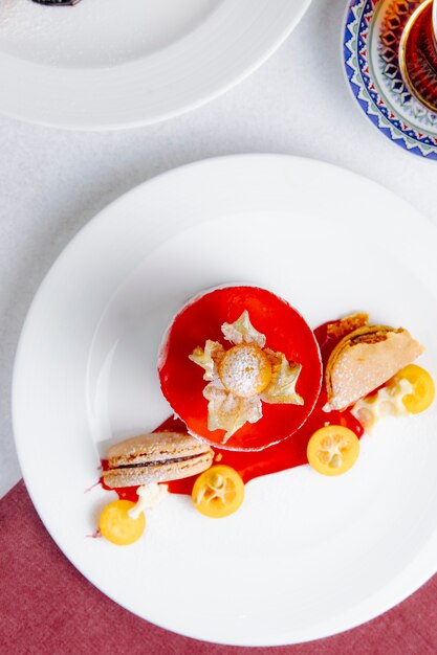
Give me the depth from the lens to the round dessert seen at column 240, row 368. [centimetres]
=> around 42.8 centimetres
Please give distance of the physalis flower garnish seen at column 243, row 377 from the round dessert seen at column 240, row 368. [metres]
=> around 0.004 metres
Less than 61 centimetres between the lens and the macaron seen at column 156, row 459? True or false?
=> true
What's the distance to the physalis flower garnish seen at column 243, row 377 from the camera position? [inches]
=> around 16.8 inches
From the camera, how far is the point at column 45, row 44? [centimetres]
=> around 46.0 centimetres
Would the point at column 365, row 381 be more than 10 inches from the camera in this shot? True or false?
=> true
